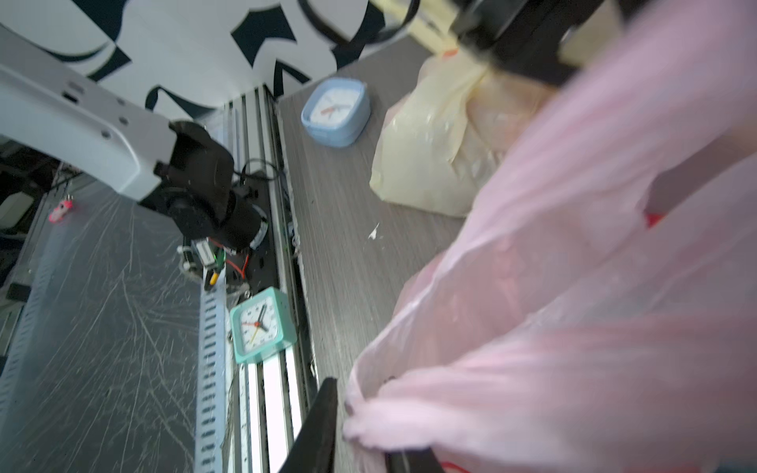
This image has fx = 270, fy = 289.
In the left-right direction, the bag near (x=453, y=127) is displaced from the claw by 7 cm right.
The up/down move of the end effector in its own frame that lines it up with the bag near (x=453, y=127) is 7 cm up.
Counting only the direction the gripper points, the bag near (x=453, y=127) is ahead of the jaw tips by 17 cm.
